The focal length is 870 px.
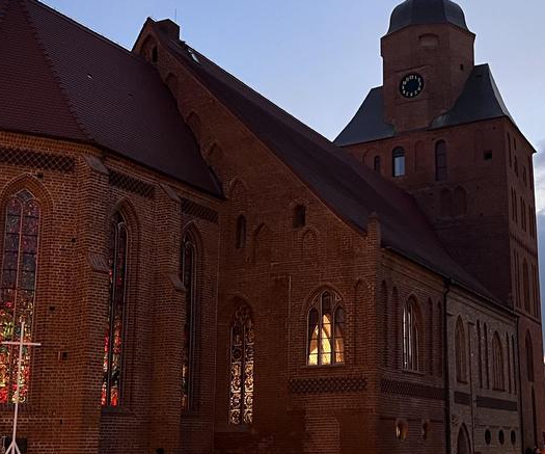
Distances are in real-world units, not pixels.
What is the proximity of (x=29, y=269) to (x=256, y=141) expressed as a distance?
966 centimetres

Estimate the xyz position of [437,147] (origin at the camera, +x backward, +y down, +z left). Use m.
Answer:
(-46.92, -4.34, -8.97)

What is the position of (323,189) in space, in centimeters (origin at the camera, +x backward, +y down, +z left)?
(-3022, -130, -177)

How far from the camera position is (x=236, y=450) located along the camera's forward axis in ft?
92.4

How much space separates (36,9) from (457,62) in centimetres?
2649

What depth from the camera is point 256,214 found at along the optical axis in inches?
1162

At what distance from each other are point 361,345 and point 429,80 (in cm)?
2436

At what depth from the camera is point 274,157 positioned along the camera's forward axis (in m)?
29.3

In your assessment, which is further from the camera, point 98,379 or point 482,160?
point 482,160

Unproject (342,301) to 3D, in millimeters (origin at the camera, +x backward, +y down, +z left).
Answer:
(-27572, 2379, -2217)

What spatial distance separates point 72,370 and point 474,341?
822 inches

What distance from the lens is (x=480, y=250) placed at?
4458 centimetres

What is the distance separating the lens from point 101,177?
2382 centimetres

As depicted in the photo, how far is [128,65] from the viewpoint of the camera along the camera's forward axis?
3071 centimetres

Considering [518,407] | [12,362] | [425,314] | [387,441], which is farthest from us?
[518,407]

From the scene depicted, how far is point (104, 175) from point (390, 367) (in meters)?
11.1

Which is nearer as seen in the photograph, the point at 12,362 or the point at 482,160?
the point at 12,362

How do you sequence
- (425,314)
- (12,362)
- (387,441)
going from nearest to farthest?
(12,362)
(387,441)
(425,314)

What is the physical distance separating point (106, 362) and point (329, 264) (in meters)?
7.84

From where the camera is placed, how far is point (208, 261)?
2941cm

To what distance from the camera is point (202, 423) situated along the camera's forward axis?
2809 centimetres

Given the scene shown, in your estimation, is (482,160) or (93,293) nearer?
(93,293)

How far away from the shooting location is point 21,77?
24979 millimetres
